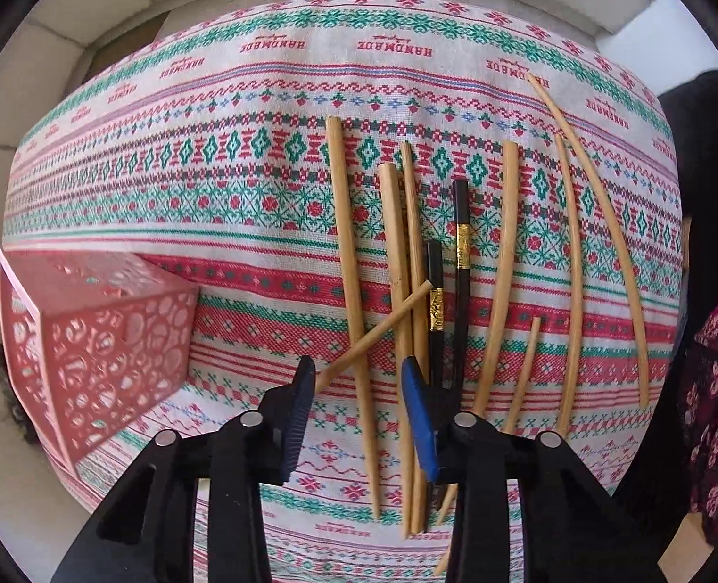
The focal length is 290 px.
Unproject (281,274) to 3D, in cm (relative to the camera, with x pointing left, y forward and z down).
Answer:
(3.8, 13.7, -0.8)

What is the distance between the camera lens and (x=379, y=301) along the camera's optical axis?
0.137 m

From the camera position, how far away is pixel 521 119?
11.8cm

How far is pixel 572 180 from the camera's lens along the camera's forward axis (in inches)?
4.70

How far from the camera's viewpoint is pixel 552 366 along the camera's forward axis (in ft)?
0.436

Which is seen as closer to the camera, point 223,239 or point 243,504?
point 243,504

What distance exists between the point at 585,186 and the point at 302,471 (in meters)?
0.238

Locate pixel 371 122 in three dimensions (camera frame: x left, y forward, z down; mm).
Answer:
(-6, 127, -84)

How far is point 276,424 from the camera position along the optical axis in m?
0.075

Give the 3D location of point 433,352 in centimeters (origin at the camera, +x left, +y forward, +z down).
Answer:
(-3.6, 13.4, 2.9)

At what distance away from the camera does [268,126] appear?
126 mm

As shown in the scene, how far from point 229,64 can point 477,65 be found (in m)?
0.146

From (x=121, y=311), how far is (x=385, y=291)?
4.64 inches

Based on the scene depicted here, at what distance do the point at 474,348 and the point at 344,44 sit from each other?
0.592 feet

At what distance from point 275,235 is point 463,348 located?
0.348ft

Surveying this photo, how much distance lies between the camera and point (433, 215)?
0.130 meters

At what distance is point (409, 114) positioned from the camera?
12.2cm

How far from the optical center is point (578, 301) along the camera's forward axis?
125 mm

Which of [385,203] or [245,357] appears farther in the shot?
[245,357]

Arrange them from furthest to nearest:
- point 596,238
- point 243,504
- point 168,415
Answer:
point 168,415 > point 596,238 > point 243,504

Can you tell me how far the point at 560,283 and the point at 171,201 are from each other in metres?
0.223

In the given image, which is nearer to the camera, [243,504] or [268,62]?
[243,504]

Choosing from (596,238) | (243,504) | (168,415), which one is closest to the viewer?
(243,504)
